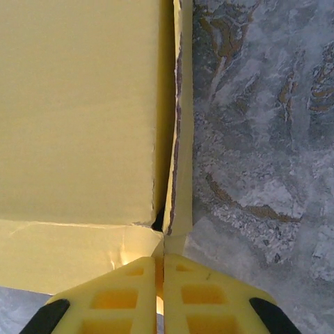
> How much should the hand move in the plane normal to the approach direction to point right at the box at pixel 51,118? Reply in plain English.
It needs 4.8 cm left and 4.0 cm up.
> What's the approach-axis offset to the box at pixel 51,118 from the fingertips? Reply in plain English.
4.9 cm in the pointing direction.
